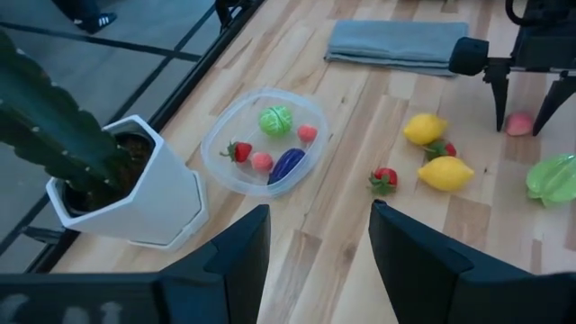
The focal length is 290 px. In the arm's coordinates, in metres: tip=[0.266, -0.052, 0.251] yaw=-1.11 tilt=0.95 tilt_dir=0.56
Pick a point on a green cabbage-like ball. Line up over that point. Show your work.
Green cabbage-like ball: pixel (274, 122)
Spot straight below the gripper: (334, 311)
Error right in the picture ≈ -0.066 m
Error up in the picture ≈ 0.249 m
Picture right, in the arm's axes = (cos(yaw), sin(yaw)) = (cos(-1.11), sin(-1.11)) = (0.445, -0.896)
Picture up, in the arm's axes = (-sin(yaw), cos(yaw)) = (0.896, 0.445)
Move = error right · picture right + error up · picture up = -0.066 · (0.445, -0.896) + 0.249 · (0.896, 0.445) = (0.194, 0.170) m
Goal = tip + move = (0.266, -0.052) + (0.194, 0.170) = (0.460, 0.118) m
Distance to move = √(0.194² + 0.170²) = 0.258 m
Lined up before the move (within 0.02 m)? 0.258 ≥ 0.02, so no
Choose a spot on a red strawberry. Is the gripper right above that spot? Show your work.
Red strawberry: pixel (238, 148)
Spot straight below the gripper: (334, 311)
Error right in the picture ≈ -0.123 m
Error up in the picture ≈ 0.220 m
Picture right, in the arm's axes = (cos(yaw), sin(yaw)) = (cos(-1.11), sin(-1.11)) = (0.445, -0.896)
Picture up, in the arm's axes = (-sin(yaw), cos(yaw)) = (0.896, 0.445)
Move = error right · picture right + error up · picture up = -0.123 · (0.445, -0.896) + 0.220 · (0.896, 0.445) = (0.142, 0.208) m
Goal = tip + move = (0.266, -0.052) + (0.142, 0.208) = (0.408, 0.156) m
Distance to move = √(0.142² + 0.208²) = 0.252 m
Lined up (within 0.02 m)? 0.252 ≥ 0.02, so no
